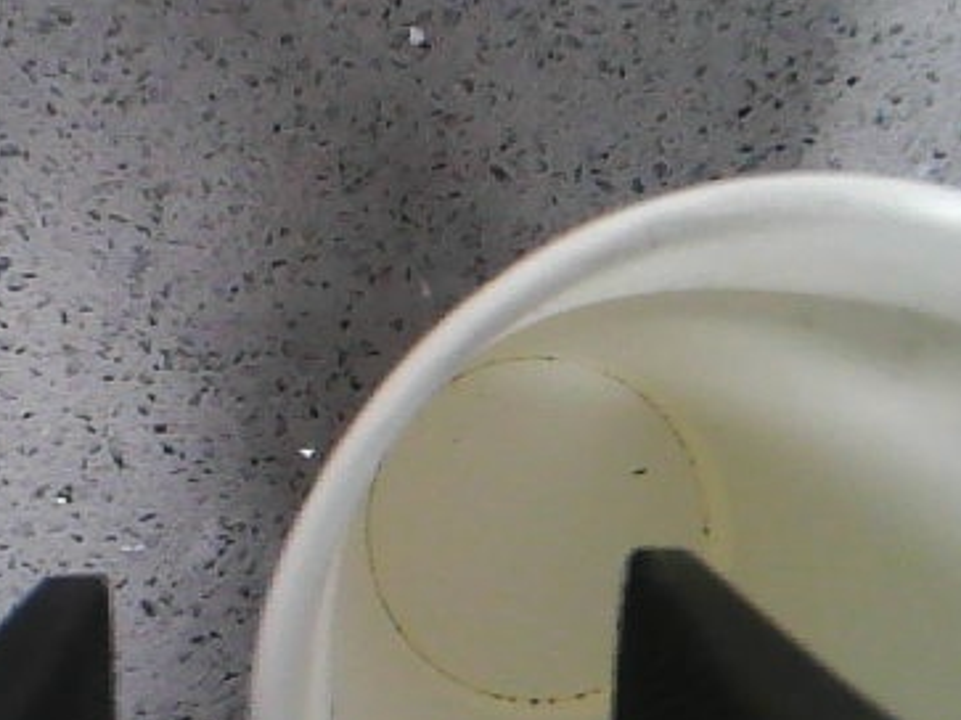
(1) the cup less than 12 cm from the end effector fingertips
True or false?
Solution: True
